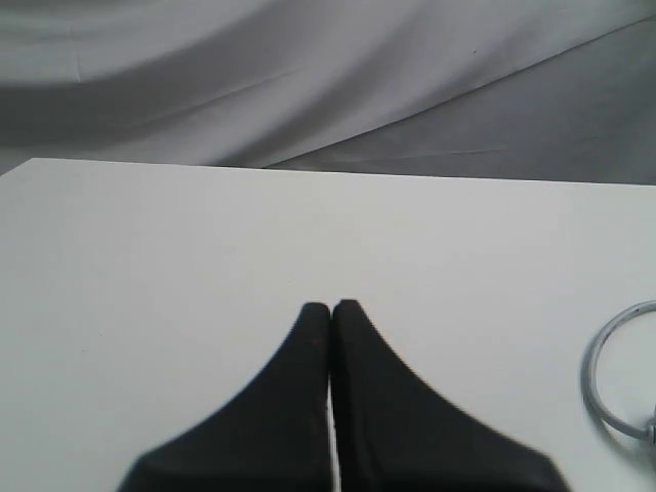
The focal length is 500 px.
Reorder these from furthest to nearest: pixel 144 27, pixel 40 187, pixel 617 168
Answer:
pixel 617 168, pixel 144 27, pixel 40 187

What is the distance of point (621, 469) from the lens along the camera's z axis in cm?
29.6

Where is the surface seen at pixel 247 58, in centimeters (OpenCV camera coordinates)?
(-16.9, -35.3, 108.9)

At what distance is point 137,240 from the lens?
21.54 inches

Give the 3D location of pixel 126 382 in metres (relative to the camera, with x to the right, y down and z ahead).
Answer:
(-0.144, 0.115, 0.367)

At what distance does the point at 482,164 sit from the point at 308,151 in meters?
0.423

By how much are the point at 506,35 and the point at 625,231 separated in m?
0.691

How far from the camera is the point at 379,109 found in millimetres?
1166

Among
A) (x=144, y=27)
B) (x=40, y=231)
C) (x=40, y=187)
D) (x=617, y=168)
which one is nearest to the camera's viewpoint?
(x=40, y=231)

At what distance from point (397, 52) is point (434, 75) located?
0.326 feet

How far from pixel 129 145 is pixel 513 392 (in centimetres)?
107.0

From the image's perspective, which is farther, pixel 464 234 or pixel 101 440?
pixel 464 234

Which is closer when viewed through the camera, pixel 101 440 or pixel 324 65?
pixel 101 440

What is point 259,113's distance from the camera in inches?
45.45

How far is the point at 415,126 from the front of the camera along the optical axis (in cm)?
118.7

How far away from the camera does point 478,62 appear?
111.2 centimetres

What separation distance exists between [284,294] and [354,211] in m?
0.172

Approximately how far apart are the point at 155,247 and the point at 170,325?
136 mm

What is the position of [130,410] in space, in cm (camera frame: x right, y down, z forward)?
(-13.3, 12.7, 34.5)

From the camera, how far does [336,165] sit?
1.235 m

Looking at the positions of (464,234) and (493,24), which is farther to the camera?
(493,24)

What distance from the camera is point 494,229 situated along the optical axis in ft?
1.786

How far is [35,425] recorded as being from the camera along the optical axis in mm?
336
